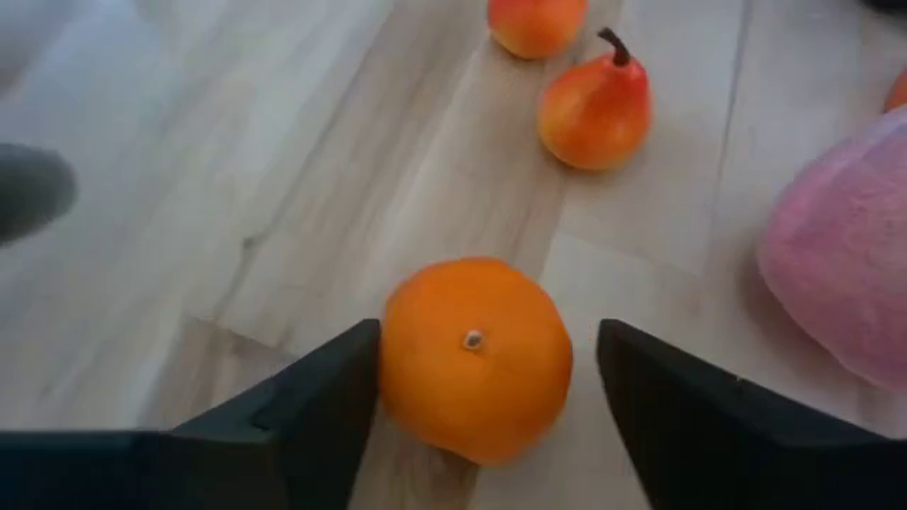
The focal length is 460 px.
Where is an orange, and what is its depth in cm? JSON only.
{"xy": [476, 352], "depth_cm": 8.9}
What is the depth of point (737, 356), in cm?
12.3
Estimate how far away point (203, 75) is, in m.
0.150
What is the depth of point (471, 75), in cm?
15.6
